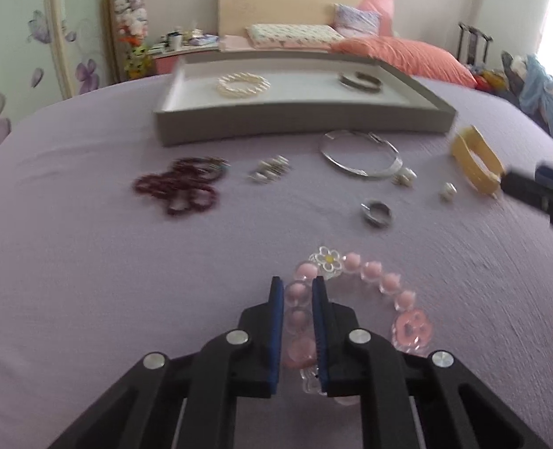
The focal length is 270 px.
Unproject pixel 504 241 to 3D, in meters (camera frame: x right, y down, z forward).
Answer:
(0.188, 0.016, 0.166)

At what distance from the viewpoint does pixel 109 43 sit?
1446mm

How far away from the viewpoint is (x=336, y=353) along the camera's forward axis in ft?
0.223

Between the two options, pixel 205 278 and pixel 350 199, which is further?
pixel 350 199

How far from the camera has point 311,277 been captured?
0.123m

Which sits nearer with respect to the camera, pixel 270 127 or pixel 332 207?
pixel 332 207

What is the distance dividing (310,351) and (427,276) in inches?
3.75

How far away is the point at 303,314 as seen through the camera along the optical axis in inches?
4.26

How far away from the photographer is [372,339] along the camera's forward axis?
0.225 ft

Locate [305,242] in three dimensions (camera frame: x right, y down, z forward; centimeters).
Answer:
(1.7, 1.1, 16.3)

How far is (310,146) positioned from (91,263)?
196 millimetres

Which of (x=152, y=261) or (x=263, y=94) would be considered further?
(x=263, y=94)

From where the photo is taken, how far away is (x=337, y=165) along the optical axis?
212 millimetres

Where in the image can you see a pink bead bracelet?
(381, 280)

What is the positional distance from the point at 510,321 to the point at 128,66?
2305 mm

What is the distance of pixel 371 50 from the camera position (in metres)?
0.989

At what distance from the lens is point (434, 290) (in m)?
0.141

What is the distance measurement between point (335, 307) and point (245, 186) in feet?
0.414
